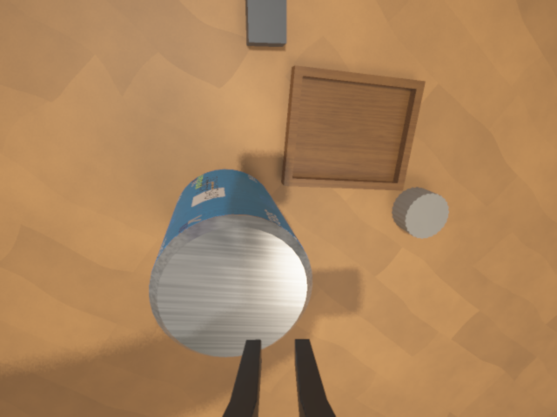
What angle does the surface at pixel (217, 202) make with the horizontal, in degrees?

90

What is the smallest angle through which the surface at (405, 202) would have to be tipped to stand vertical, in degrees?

0

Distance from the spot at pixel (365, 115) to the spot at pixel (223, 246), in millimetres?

161

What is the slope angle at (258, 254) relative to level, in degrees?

0

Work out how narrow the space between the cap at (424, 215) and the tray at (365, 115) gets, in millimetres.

7

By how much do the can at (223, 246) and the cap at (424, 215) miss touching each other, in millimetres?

102

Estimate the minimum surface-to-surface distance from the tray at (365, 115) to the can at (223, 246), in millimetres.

12

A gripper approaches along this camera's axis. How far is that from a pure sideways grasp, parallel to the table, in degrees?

69

